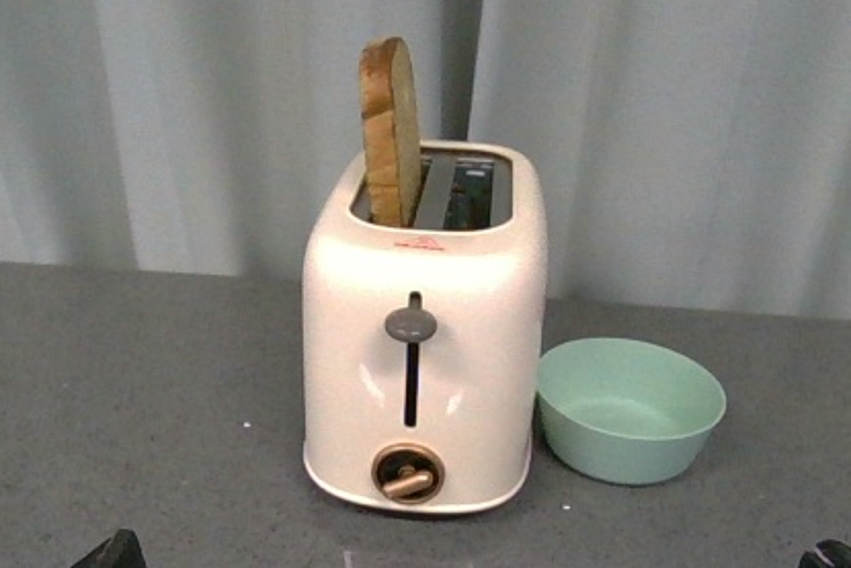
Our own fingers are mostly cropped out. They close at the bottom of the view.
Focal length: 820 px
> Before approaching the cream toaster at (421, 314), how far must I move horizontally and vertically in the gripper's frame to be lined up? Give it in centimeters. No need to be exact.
Right 1 centimeter, down 9 centimeters
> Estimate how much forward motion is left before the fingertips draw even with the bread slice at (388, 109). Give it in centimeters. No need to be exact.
35 centimeters
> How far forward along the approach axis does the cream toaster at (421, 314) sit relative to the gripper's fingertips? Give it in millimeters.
265 millimeters
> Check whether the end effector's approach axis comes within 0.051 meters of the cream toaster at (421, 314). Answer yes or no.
No
